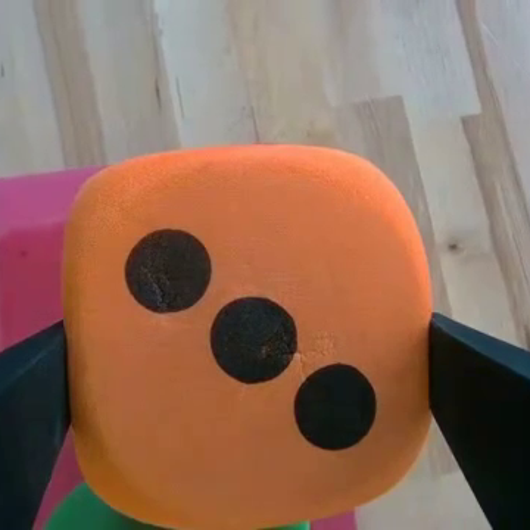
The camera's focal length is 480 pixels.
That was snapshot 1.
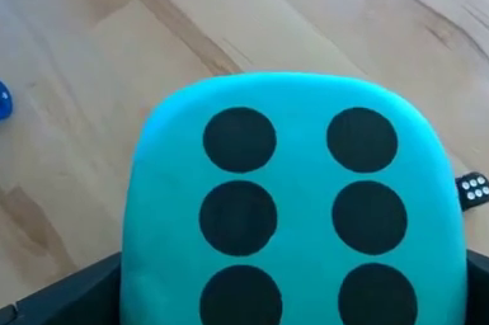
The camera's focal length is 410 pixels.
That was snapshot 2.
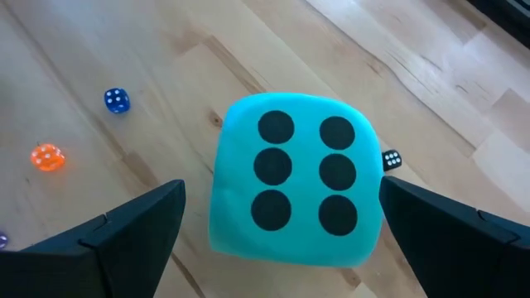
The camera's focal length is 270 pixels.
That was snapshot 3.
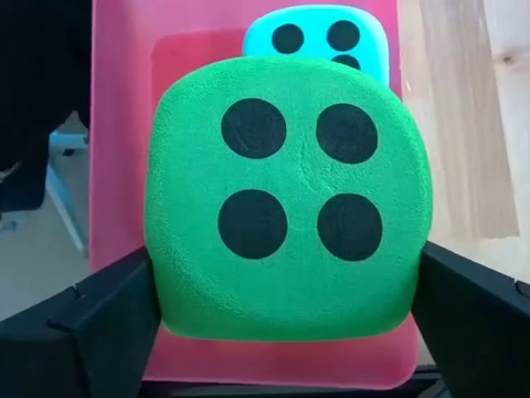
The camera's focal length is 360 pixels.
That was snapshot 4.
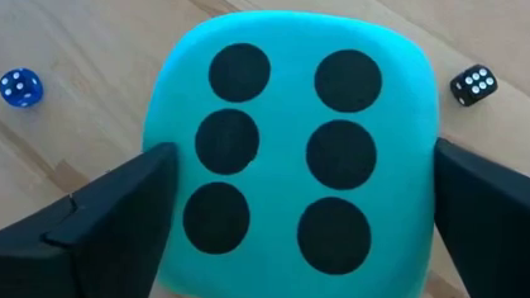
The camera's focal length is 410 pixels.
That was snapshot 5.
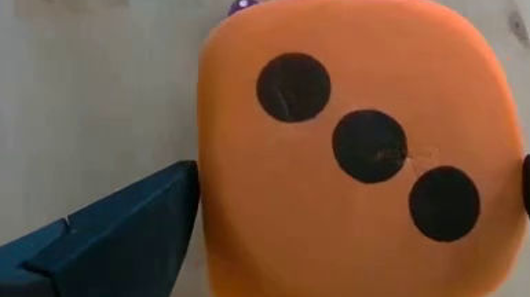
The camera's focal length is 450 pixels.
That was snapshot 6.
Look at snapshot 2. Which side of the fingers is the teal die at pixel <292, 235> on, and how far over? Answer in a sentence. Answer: The TCP must translate sideways to align with the teal die at pixel <292, 235>, by 0.3 centimetres left.
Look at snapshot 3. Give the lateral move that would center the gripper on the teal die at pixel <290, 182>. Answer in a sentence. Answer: With respect to the gripper tips, the lateral displacement of the teal die at pixel <290, 182> is 0.1 centimetres right.
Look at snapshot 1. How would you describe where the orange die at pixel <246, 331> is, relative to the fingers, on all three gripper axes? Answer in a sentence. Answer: Relative to the jaws and in their own frame, the orange die at pixel <246, 331> is 0.4 centimetres left, 0.9 centimetres up and 1.2 centimetres back.
